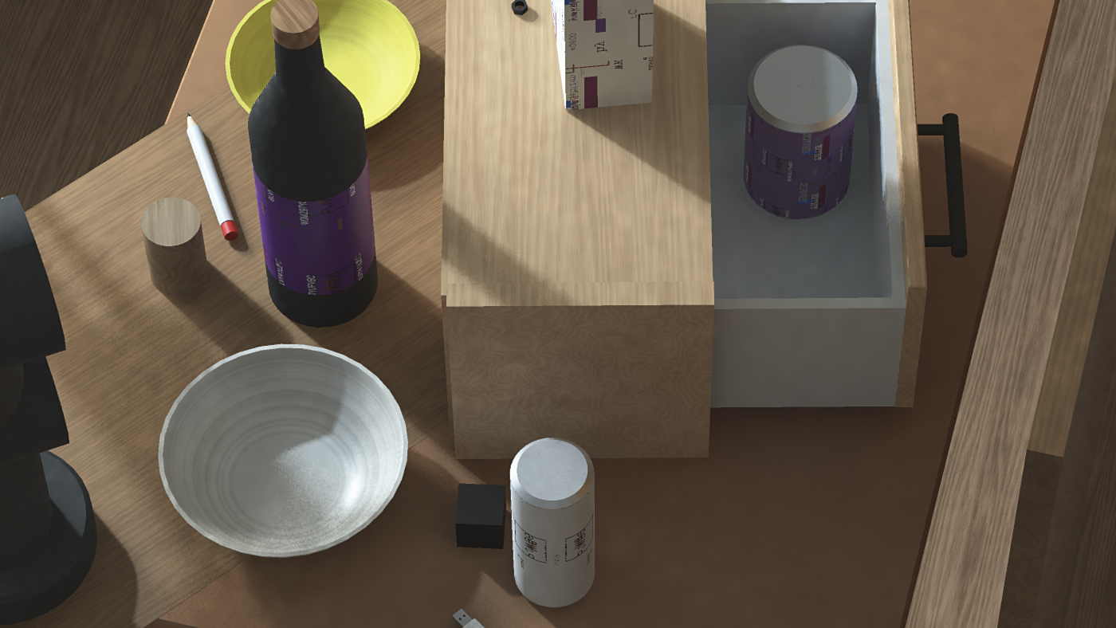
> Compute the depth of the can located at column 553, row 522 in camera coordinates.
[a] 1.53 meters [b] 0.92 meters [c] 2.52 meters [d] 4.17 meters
c
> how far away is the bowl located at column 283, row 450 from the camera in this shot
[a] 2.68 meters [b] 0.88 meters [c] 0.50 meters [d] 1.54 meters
a
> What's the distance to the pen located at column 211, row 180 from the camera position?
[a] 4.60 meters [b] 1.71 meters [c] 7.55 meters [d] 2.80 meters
d
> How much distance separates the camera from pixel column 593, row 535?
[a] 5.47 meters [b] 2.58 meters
b
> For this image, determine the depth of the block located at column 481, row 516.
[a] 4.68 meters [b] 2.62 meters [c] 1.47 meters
b
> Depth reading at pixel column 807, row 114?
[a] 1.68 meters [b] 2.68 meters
b
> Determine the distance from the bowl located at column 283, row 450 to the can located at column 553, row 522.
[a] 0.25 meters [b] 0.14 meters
a
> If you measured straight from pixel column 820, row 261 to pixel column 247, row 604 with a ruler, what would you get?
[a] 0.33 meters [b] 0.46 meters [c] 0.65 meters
b
